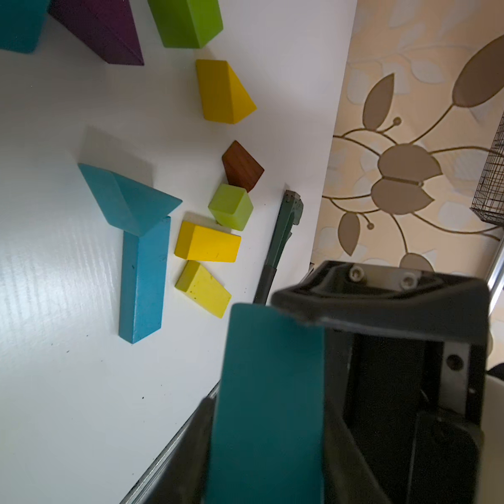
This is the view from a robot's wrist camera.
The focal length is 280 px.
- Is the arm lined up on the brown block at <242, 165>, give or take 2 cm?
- nope
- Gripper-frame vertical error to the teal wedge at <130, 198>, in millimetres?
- The up/down move of the end effector in its own frame that lines it up with the teal wedge at <130, 198> is 41 mm up.
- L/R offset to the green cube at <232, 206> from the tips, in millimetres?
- 32 mm to the left to line up with the green cube at <232, 206>.
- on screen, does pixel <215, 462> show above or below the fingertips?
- Pixel <215, 462> appears below the fingertips in the picture.
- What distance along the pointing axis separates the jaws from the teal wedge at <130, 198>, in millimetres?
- It's 92 mm.
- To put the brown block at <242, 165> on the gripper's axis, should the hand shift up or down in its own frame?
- To aim directly at the brown block at <242, 165>, the end effector must shift, in its own frame, up.
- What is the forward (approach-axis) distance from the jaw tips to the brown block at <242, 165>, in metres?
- Something like 0.227 m.
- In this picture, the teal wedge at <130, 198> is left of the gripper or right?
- Left!
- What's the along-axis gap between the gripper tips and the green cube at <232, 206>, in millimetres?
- I'd say 196 mm.
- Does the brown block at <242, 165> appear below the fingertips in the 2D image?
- Nope.
